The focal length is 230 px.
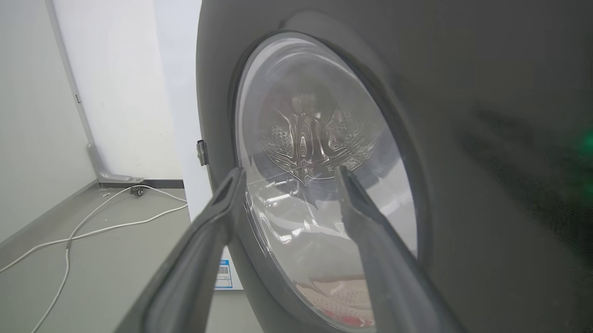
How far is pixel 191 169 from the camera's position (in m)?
0.468

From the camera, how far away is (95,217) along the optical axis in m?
0.945

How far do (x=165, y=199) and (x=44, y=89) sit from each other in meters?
0.627

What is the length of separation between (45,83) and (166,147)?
0.486m

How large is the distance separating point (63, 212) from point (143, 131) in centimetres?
47.3

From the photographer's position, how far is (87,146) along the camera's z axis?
3.335 ft

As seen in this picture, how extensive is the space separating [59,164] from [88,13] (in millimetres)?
613

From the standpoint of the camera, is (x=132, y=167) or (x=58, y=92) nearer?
(x=58, y=92)

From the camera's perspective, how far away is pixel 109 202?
1049mm

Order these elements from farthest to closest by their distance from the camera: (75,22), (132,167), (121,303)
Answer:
(132,167) → (75,22) → (121,303)

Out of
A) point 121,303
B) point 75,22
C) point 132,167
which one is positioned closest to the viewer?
point 121,303

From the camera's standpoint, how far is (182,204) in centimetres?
103.6

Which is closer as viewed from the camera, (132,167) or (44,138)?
(44,138)

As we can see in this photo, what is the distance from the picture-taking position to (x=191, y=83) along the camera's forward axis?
1.311ft

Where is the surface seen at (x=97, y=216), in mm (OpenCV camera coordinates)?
(-858, 245, 951)

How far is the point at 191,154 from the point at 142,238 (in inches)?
24.57

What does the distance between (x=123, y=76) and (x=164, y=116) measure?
0.220 metres

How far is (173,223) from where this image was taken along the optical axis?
0.925 metres

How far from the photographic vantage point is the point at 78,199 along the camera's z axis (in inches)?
39.28

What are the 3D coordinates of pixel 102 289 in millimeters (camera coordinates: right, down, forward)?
(-578, 387, 648)

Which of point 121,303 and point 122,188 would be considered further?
point 122,188

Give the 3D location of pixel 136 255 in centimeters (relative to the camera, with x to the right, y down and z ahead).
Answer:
(-55.3, 33.3, 76.9)

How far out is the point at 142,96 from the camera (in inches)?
37.37
